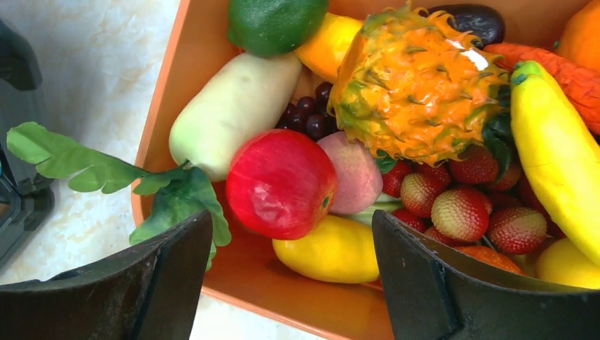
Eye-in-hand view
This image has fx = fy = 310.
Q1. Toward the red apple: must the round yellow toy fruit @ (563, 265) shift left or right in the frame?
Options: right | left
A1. left

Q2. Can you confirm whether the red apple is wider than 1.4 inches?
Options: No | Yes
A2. Yes

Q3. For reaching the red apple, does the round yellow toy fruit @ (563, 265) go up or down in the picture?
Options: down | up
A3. up

